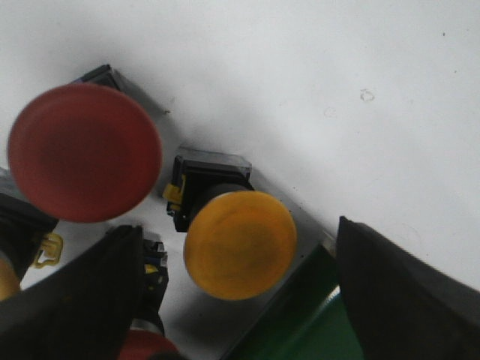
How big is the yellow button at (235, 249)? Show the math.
Physical size ≈ 3.8 cm
Edge pixels: (199, 286), (281, 203)
Size in the image = √((281 - 199)² + (286 - 203)²) = 117 px
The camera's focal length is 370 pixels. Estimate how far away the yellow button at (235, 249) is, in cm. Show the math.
Distance from the camera = focal length · physical size / size in the image = 370 · 3.8 / 117 = 12.0 cm
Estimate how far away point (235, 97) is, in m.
0.18
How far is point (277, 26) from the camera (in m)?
0.18
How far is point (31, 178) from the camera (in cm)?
9.6
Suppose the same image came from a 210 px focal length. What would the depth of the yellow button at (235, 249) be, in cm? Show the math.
Distance from the camera = focal length · physical size / size in the image = 210 · 3.8 / 117 = 6.8 cm
